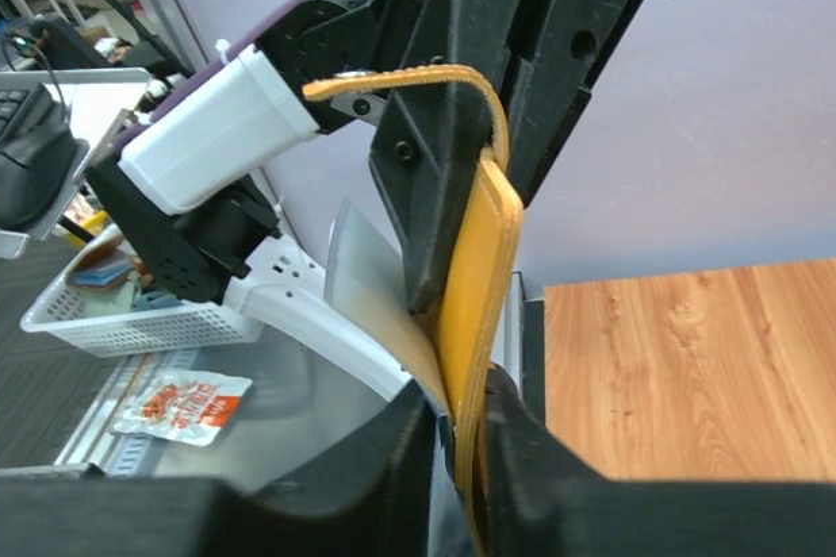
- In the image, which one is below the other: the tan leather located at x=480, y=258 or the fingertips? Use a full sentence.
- The fingertips appear below the tan leather located at x=480, y=258 in the image.
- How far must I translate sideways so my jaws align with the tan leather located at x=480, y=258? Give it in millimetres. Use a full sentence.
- To line the gripper up with the tan leather located at x=480, y=258, it needs to move 5 millimetres to the right.
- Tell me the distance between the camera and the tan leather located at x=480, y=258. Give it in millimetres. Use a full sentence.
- Along the camera's viewing axis, the tan leather located at x=480, y=258 is 114 millimetres out.
